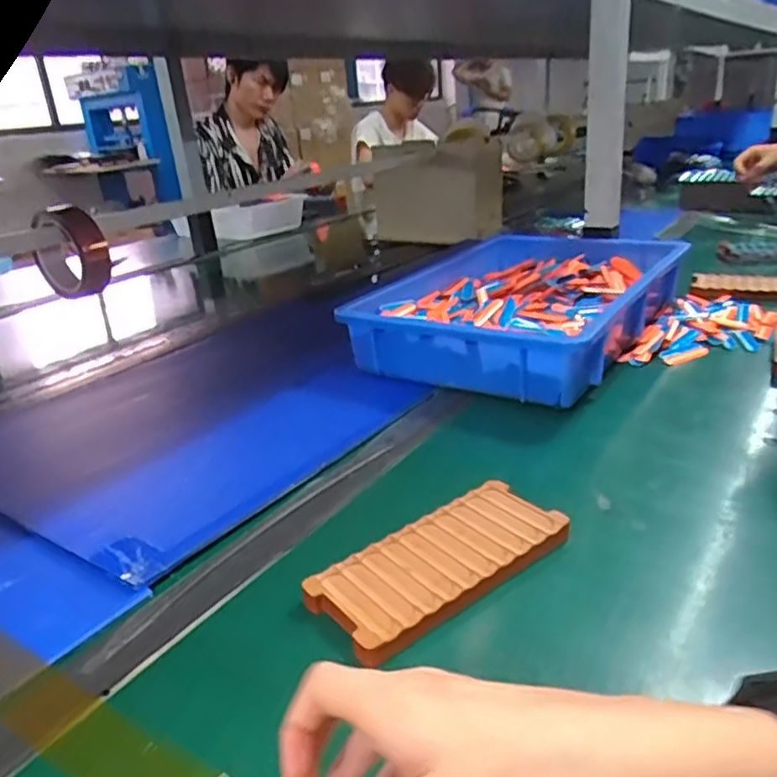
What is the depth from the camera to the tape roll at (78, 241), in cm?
73.3
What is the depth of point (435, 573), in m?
0.42
